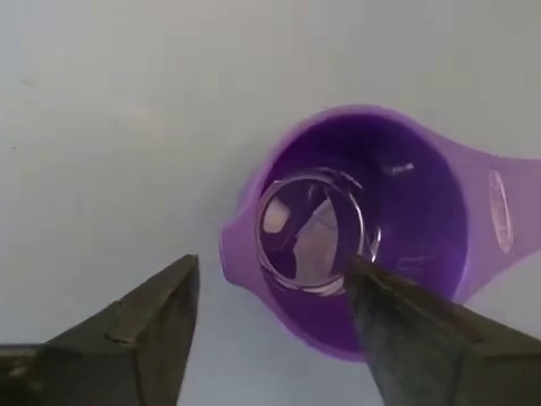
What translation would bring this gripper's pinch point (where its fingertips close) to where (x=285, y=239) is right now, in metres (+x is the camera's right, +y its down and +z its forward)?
(0.005, -0.006, 0.032)

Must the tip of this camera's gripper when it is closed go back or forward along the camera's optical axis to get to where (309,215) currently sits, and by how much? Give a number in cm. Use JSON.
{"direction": "forward", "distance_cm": 3.5}

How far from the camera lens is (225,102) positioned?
142 mm

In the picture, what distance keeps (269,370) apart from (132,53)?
0.427 feet

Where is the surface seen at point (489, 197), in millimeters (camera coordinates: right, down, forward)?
(71, -2, 125)

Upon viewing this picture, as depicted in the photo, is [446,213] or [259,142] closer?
[446,213]

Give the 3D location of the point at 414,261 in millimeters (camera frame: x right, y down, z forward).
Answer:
(49, 20, 130)

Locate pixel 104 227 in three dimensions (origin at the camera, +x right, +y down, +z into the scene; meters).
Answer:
(-0.059, 0.009, 0.125)

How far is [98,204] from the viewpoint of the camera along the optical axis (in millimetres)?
125

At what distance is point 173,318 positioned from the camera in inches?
2.98

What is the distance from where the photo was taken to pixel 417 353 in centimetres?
7.3

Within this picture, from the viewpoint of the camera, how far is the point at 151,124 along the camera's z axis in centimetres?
13.3

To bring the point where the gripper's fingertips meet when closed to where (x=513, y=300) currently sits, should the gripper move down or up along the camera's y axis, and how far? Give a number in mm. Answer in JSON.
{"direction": "down", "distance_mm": 24}

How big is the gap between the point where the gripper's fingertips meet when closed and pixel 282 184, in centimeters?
4.2

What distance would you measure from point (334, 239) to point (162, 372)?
0.300ft

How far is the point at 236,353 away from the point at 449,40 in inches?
6.58

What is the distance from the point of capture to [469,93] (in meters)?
0.176

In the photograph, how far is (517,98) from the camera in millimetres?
185

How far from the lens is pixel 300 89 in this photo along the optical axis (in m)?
0.151

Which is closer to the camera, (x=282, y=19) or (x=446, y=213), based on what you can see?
(x=446, y=213)

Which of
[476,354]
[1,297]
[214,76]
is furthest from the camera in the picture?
[214,76]

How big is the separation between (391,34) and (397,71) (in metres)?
0.017

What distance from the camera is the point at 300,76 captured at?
152mm

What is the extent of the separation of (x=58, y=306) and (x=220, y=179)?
0.072m

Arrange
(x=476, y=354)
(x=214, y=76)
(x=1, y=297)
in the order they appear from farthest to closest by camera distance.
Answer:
(x=214, y=76) > (x=1, y=297) > (x=476, y=354)

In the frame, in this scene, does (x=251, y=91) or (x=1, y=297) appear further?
(x=251, y=91)

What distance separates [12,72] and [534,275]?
0.235 meters
